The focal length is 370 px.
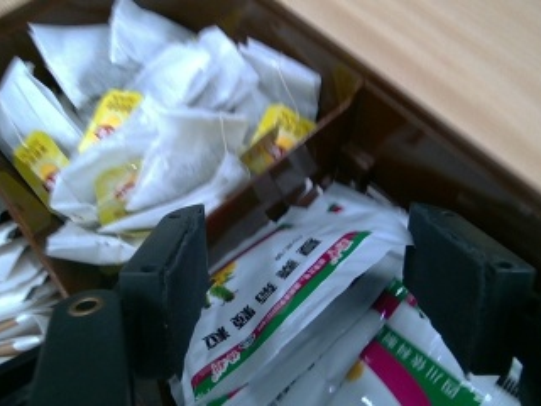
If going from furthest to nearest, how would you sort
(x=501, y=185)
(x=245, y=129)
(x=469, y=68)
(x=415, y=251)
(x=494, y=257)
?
(x=469, y=68) → (x=245, y=129) → (x=501, y=185) → (x=415, y=251) → (x=494, y=257)

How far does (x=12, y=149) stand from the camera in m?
0.161

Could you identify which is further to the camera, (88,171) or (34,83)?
(34,83)

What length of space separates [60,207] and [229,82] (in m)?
0.080

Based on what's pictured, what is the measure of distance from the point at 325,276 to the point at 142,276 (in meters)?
0.070

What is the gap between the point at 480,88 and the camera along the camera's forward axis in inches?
7.99

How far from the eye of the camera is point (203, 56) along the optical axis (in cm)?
15.0

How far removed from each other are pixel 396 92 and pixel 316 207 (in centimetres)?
6.0

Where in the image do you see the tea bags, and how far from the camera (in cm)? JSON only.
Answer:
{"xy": [163, 144], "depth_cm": 13.7}

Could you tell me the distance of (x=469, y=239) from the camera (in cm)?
7.7

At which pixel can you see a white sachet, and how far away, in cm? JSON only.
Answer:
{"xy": [289, 286], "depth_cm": 12.7}

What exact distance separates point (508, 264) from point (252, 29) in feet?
0.462

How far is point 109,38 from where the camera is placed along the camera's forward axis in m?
0.172

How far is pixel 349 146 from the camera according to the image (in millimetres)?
164

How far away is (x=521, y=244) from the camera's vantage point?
12.6cm

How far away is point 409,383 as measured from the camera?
0.343 feet

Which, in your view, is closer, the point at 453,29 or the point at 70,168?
the point at 70,168

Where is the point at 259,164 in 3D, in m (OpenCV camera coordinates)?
(-0.004, -0.014, 0.134)

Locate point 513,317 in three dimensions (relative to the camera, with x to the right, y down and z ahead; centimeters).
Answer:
(4.6, 2.2, 6.8)
